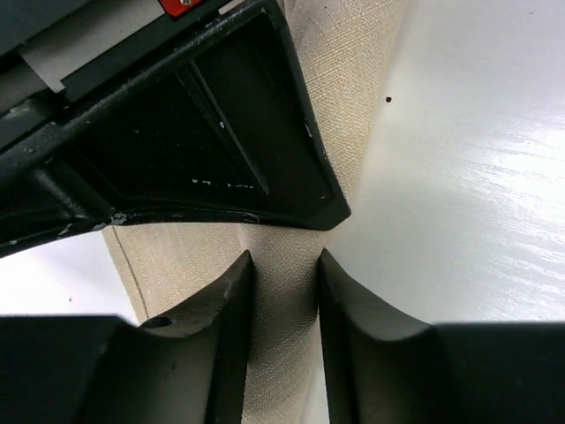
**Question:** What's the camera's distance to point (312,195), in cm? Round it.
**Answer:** Around 12 centimetres.

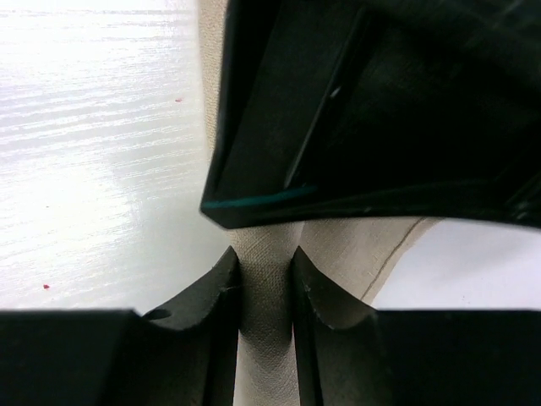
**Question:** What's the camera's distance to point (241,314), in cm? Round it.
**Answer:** Around 13 centimetres.

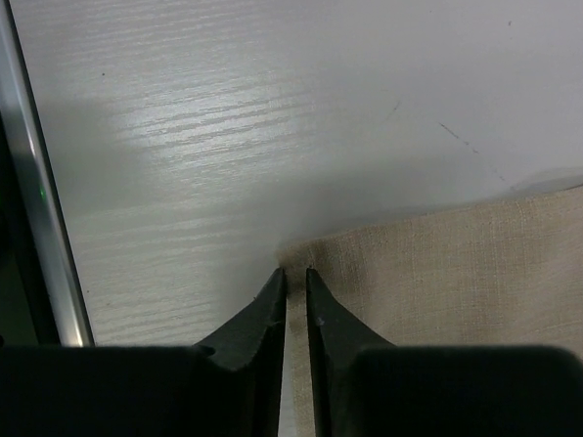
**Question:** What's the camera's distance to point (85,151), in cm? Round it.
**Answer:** Around 14 centimetres.

